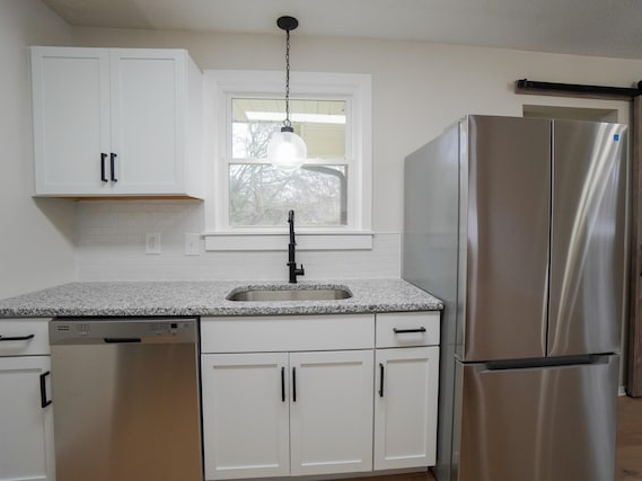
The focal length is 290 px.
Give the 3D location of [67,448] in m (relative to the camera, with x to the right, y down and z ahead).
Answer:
(-1.15, 0.95, 1.37)

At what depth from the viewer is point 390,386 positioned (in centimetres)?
140

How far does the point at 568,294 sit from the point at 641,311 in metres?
1.57

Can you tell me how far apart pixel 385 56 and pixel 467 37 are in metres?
0.56

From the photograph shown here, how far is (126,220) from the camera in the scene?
1.96 meters

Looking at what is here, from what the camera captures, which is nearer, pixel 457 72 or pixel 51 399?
pixel 51 399

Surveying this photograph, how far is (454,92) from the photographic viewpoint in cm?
198

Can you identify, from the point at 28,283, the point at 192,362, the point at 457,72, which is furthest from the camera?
the point at 457,72

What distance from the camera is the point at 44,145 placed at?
1.62 meters

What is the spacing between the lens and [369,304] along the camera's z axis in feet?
4.50

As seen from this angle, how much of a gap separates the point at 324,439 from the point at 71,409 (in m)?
1.17

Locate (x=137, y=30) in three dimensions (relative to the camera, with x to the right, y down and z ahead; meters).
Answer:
(-1.18, -1.35, 1.91)

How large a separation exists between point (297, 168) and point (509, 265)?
1328mm

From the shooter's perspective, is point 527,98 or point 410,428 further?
point 527,98

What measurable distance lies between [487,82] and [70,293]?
9.67ft

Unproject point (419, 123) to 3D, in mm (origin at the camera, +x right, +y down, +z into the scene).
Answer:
(693, -821, 1970)

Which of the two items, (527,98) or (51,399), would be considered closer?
(51,399)

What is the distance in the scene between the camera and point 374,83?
6.41 feet

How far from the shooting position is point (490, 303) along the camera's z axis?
3.89 ft

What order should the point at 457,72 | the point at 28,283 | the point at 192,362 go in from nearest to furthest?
the point at 192,362
the point at 28,283
the point at 457,72

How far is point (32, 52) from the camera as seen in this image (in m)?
1.59

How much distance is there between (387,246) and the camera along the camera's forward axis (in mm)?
1995

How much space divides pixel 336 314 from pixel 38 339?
4.44ft
